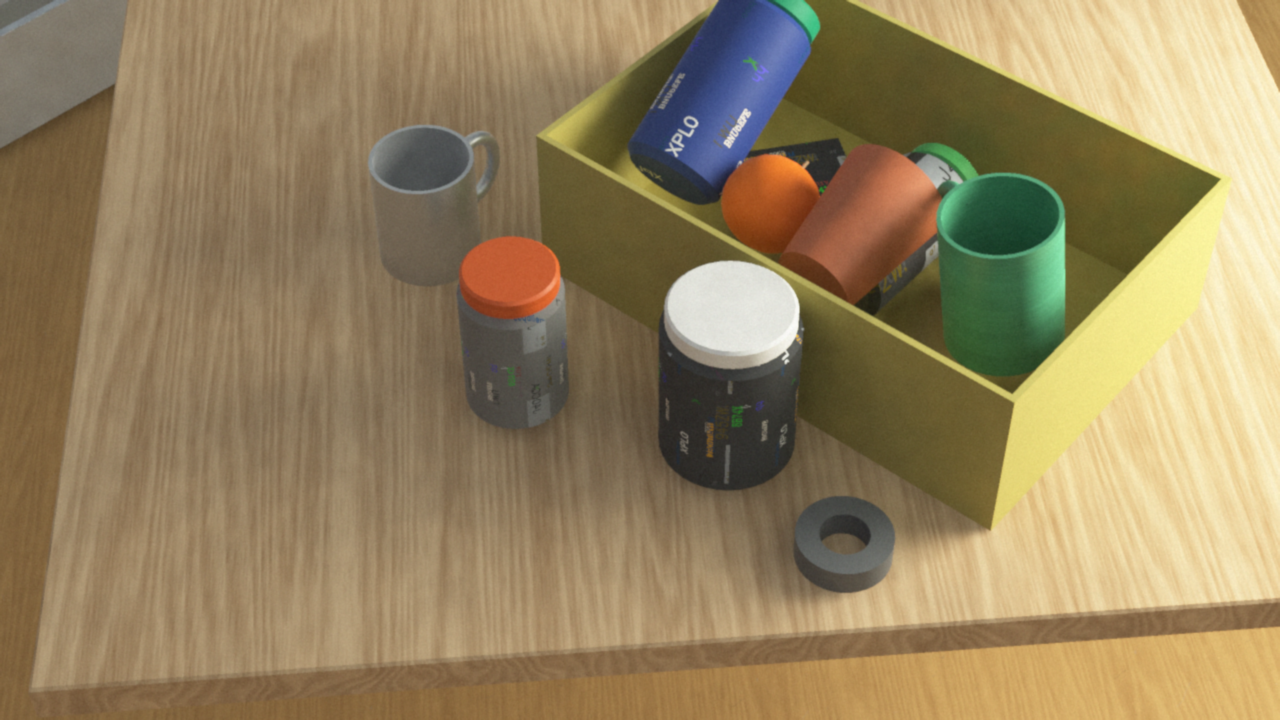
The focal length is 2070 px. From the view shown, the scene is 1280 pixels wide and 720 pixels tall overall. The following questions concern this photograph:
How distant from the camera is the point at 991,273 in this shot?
49.82 inches

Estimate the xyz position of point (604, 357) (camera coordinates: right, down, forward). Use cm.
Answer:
(-2.4, -0.2, 141.5)

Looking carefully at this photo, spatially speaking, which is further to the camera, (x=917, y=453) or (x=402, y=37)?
(x=402, y=37)

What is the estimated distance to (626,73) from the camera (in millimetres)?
1437

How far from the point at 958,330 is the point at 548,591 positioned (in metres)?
0.31

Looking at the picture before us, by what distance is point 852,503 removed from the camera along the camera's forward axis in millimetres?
1300

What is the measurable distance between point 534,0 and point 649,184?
0.25m

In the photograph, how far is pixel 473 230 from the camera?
4.774 ft

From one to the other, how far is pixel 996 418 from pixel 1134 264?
272 millimetres

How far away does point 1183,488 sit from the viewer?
52.43 inches

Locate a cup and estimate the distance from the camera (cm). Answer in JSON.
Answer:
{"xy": [864, 223], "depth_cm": 131.5}

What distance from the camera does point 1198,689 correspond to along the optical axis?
196.5 centimetres

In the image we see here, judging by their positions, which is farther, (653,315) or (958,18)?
(958,18)

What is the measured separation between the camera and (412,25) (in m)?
1.67

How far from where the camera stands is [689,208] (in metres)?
1.51

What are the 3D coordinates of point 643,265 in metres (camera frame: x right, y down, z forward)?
(0.002, -0.064, 1.395)

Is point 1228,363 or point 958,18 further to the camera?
point 958,18

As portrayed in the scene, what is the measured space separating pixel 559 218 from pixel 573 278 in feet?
0.17
